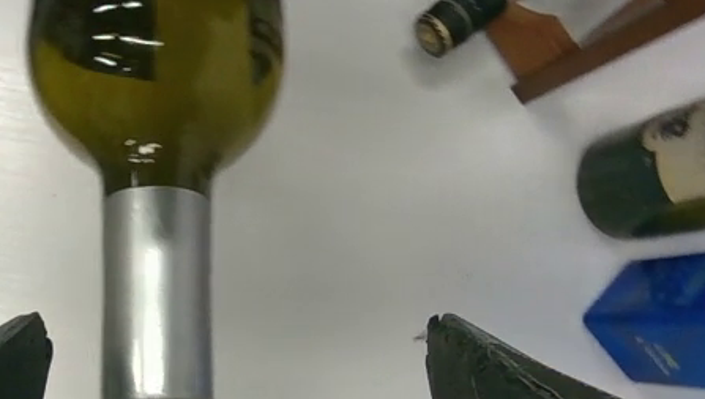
**Is it the surface at 84,123 or the surface at 428,257 that's farther from the camera?**
The surface at 428,257

**Is it the surface at 35,126 or the surface at 309,40 that's farther from the camera?**
The surface at 309,40

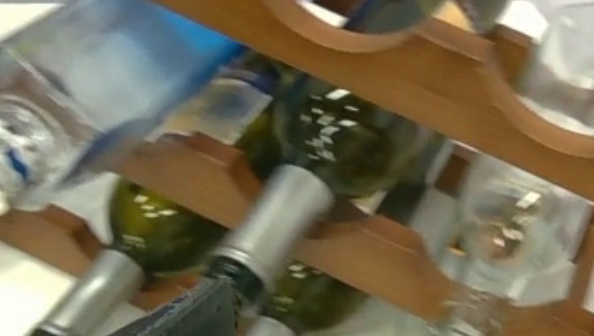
**Is it the surface at 11,180 or the surface at 78,242 that's farther from the camera?**
The surface at 78,242

**Is it the surface at 102,143 or the surface at 379,43 that's farther from the camera?**
The surface at 102,143

